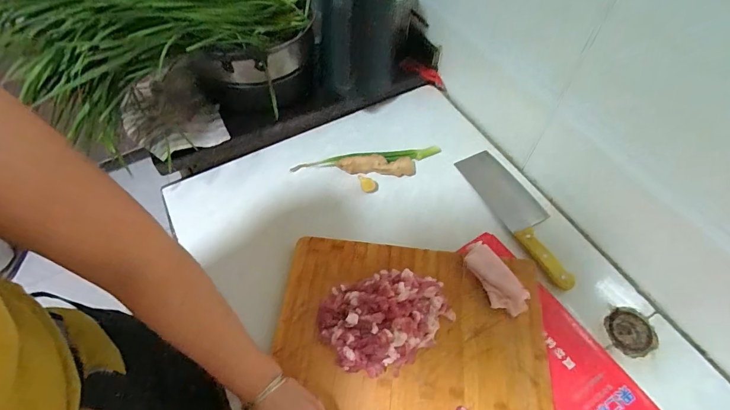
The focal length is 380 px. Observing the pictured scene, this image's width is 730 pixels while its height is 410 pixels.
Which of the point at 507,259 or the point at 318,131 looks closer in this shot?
the point at 507,259

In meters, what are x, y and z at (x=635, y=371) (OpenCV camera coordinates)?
(0.374, 0.230, 0.525)

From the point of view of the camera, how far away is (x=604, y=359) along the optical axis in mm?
531

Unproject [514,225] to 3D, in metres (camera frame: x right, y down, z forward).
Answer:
(0.258, 0.035, 0.656)

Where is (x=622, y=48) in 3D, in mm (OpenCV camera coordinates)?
(385, -234, 568)

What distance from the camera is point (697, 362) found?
533 millimetres

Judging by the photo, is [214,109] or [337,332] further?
[214,109]

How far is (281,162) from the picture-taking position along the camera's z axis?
73.4 cm

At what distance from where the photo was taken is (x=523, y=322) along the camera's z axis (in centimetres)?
52.8

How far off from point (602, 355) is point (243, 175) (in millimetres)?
659

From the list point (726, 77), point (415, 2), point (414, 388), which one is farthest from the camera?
point (415, 2)

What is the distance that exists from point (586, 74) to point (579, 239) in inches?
10.45

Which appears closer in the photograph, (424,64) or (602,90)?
(602,90)

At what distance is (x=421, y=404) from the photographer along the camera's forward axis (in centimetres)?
48.2

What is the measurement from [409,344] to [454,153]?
0.38 metres

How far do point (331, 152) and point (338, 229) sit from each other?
158 millimetres

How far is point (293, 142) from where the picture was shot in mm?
753

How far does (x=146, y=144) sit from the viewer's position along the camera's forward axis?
0.65m

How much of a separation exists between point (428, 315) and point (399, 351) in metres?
0.06

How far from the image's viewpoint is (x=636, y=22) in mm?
525

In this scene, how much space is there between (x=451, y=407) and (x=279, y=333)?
249mm

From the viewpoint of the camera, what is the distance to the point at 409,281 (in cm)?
53.3

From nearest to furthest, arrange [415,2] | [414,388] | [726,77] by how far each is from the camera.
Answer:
[414,388]
[726,77]
[415,2]
